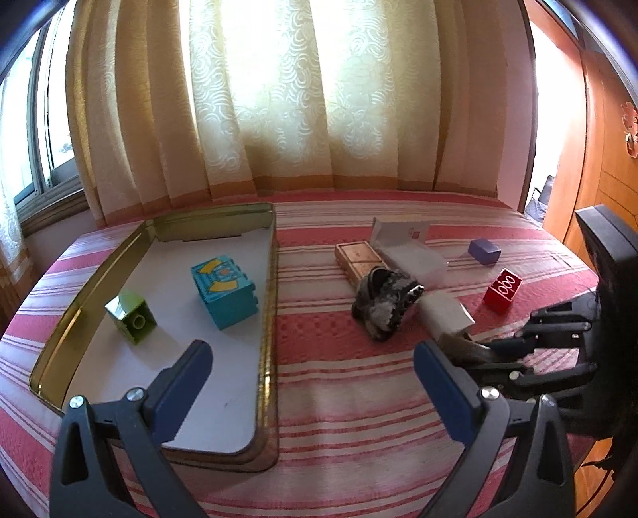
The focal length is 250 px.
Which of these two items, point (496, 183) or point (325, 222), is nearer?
point (325, 222)

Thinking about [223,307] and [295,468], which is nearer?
[295,468]

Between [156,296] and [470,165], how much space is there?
0.71 meters

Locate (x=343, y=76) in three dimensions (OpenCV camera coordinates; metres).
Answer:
(0.061, -0.382, 0.357)

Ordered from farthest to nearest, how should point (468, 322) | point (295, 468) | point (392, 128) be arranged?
point (392, 128), point (468, 322), point (295, 468)

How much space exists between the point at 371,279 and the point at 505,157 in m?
0.77

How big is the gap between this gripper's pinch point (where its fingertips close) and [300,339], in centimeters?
6.5

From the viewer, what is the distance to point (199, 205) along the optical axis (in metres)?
0.46

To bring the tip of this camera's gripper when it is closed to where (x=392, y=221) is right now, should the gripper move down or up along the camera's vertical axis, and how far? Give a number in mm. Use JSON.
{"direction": "up", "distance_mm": 98}

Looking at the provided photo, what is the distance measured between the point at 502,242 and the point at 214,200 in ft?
1.86

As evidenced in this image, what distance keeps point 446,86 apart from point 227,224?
0.54m

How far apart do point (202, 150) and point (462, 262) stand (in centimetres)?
48.0

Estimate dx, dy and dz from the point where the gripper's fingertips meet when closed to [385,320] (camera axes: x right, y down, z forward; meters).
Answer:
(0.056, 0.001, 0.045)

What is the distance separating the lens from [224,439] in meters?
0.12

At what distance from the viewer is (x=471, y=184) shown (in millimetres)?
534

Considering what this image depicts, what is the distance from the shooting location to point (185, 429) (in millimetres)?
117

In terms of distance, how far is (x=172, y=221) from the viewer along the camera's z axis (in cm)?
30.2

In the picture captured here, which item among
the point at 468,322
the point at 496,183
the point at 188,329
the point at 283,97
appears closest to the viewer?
the point at 468,322

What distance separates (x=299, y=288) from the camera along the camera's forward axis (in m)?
0.25

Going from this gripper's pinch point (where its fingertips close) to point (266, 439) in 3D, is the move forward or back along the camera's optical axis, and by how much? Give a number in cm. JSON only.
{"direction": "back", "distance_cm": 4.0}

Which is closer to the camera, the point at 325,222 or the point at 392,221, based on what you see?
the point at 392,221

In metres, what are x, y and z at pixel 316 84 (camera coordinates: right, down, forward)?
(0.007, -0.342, 0.345)

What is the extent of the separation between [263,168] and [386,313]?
0.41m

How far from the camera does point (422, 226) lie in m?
0.29

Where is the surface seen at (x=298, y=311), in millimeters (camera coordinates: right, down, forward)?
(-12, 35, 219)

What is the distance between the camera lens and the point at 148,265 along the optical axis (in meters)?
0.27

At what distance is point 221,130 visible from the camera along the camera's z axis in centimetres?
36.7
